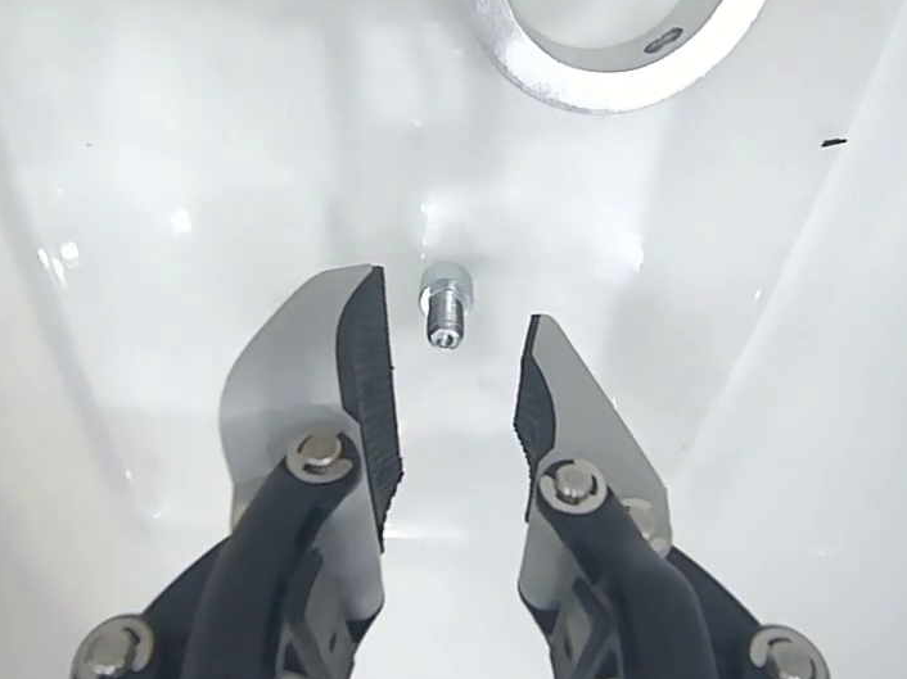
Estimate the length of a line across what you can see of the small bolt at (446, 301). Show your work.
Real span ≈ 2.0 cm
Endpoints: (446, 262), (446, 349)
Span in pixels = 349 - 262 = 87 px
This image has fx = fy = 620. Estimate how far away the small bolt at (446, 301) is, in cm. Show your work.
Depth = focal length * real span / span in pixels = 620 * 2.0 / 87 = 14.3 cm
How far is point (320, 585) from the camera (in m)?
0.082
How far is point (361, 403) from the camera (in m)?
0.108
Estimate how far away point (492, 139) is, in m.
0.124
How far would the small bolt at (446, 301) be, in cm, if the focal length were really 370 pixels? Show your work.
Depth = focal length * real span / span in pixels = 370 * 2.0 / 87 = 8.5 cm
